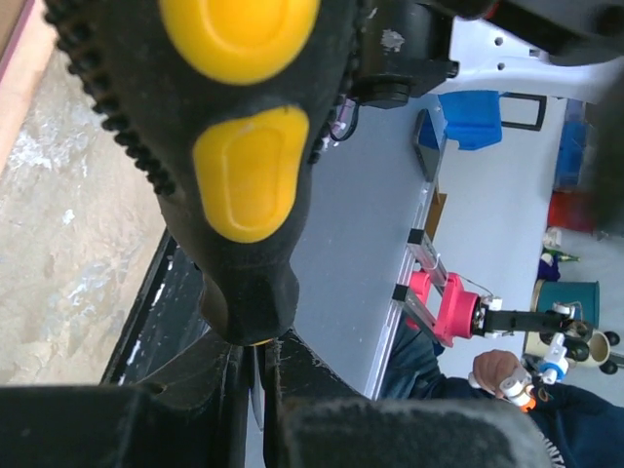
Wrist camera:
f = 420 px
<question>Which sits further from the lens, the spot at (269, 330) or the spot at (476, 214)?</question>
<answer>The spot at (476, 214)</answer>
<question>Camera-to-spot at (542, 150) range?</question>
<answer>Approximately 256 cm</answer>
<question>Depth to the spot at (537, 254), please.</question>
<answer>Approximately 237 cm</answer>
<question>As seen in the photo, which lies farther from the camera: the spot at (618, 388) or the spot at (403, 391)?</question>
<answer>The spot at (618, 388)</answer>
